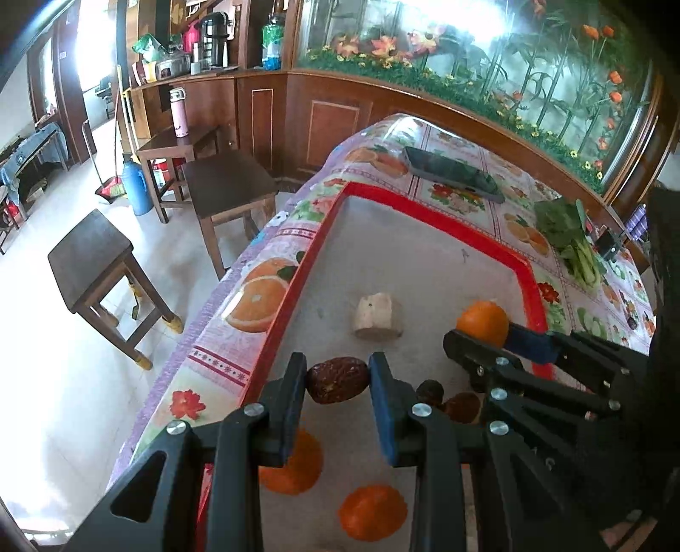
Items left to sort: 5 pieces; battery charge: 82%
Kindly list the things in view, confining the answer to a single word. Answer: Fruit
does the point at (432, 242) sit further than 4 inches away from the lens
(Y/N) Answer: Y
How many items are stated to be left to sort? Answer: 5 pieces
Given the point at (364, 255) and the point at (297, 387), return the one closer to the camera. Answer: the point at (297, 387)
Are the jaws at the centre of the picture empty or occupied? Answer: Occupied, gripping an object
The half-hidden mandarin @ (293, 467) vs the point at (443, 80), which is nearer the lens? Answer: the half-hidden mandarin @ (293, 467)
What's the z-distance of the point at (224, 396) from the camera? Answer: 5.1 inches
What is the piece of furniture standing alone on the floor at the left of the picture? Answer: It is a dark wooden stool.
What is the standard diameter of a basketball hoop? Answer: 18 inches (about 46 cm)
